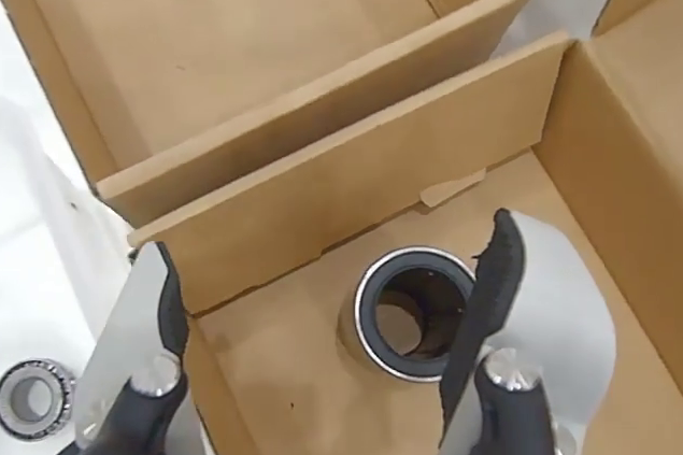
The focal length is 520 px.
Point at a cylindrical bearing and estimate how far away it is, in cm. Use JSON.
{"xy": [402, 312], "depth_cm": 25.4}
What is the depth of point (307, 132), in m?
0.22
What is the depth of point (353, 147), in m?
0.21
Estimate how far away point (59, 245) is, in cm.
26.7
